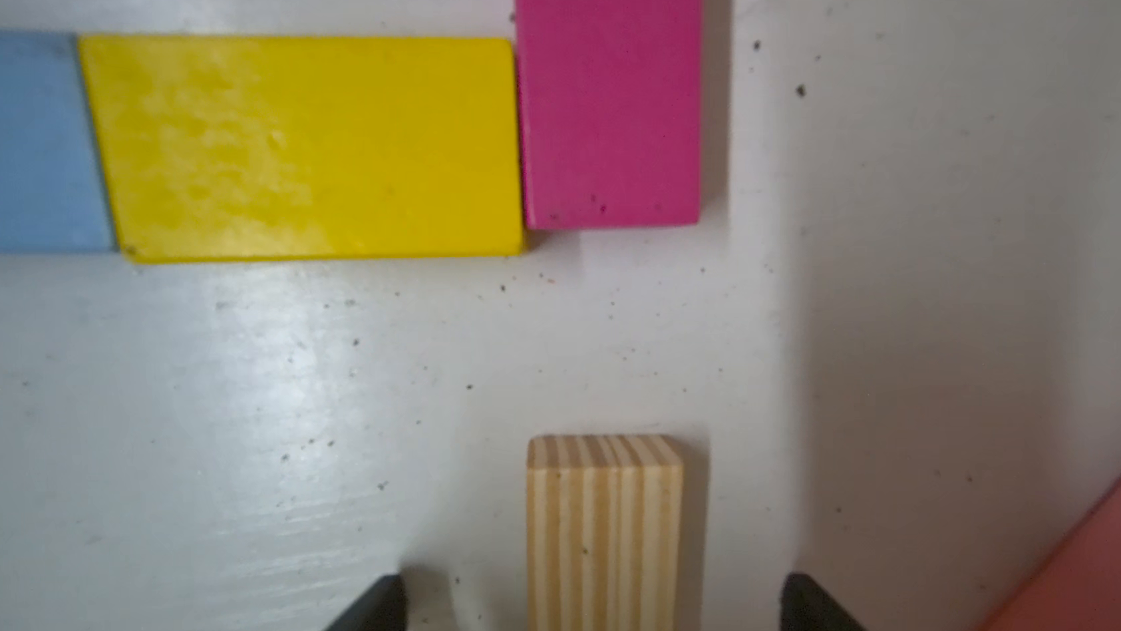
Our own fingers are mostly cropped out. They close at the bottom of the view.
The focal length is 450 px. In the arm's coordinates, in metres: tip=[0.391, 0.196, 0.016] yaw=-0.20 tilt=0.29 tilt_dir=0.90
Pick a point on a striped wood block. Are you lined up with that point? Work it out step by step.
Striped wood block: at (601, 581)
Where the gripper would land: (591, 605)
Offset right in the picture ≈ 0.001 m
Offset up in the picture ≈ 0.008 m
Picture right, in the arm's axes = (cos(yaw), sin(yaw)) = (cos(-0.20), sin(-0.20)) = (0.980, -0.199)
Picture up, in the arm's axes = (-sin(yaw), cos(yaw)) = (0.199, 0.980)
Move = offset right × picture right + offset up × picture up = 0.001 × (0.980, -0.199) + 0.008 × (0.199, 0.980) = (0.003, 0.008) m
Target = tip + move = (0.391, 0.196) + (0.003, 0.008) = (0.394, 0.204) m
Distance to move = √(0.003² + 0.008²) = 0.009 m
Lined up (within 0.02 m)? 0.009 < 0.02, so yes
